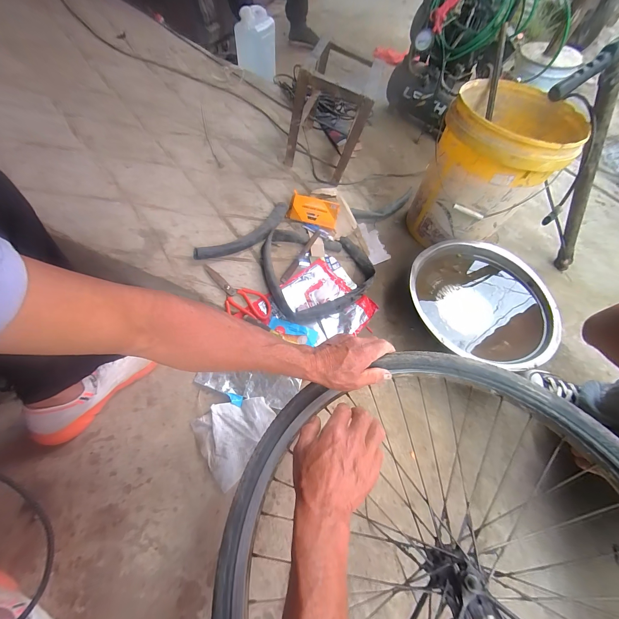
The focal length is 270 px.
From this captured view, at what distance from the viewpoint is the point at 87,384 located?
0.470 meters

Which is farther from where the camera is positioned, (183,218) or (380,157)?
(380,157)

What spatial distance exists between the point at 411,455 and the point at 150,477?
500 millimetres

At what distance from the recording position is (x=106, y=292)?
10.55 inches

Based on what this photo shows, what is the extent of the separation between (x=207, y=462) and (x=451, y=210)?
33.61 inches

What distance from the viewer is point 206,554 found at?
0.451m

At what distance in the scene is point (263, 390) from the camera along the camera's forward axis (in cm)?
59.1

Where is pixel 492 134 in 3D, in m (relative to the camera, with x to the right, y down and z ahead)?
(0.406, -0.388, 0.609)

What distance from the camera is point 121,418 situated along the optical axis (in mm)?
540

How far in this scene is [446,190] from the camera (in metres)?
0.745

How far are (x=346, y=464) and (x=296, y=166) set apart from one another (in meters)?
0.981

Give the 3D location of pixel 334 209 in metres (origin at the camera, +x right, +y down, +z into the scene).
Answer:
(0.076, -0.299, 0.820)

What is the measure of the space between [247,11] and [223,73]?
31.2 cm

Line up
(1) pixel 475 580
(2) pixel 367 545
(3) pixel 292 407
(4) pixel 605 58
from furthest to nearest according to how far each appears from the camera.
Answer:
1. (4) pixel 605 58
2. (2) pixel 367 545
3. (3) pixel 292 407
4. (1) pixel 475 580

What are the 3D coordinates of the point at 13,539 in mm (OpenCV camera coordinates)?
(-480, 372, 445)

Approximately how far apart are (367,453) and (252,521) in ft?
0.584

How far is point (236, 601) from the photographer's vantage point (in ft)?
1.017

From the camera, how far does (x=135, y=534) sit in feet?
1.507

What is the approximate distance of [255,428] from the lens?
1.766 ft

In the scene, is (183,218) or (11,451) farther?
(183,218)

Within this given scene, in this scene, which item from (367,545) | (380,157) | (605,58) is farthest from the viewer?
(380,157)

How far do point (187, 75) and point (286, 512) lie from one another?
1.427 meters

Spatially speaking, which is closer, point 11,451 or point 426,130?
point 11,451
